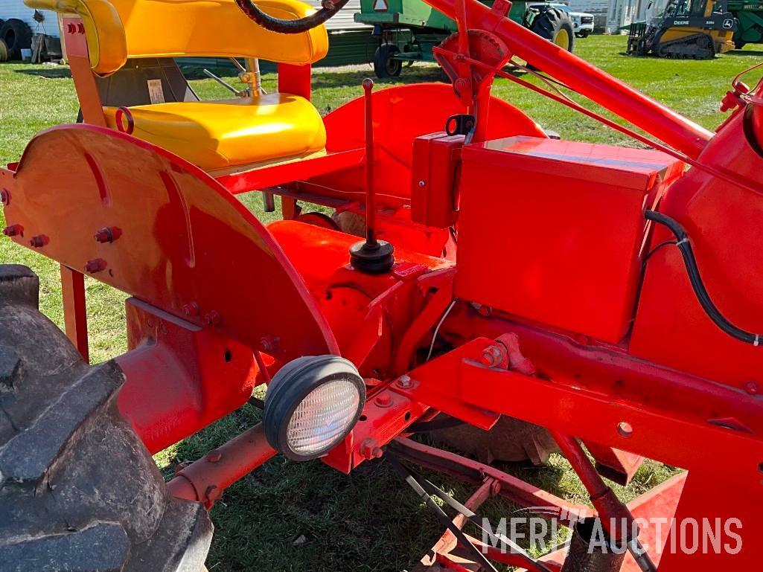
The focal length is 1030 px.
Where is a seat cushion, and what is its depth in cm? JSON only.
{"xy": [231, 129], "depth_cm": 212.0}
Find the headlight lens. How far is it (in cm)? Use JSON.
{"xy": [312, 405], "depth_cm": 133.7}
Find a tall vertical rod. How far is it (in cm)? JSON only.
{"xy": [369, 164], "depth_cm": 164.1}
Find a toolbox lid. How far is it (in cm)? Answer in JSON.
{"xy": [580, 160], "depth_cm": 149.5}
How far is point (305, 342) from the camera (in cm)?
145.6
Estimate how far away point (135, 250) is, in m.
1.594
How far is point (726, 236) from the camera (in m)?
1.391
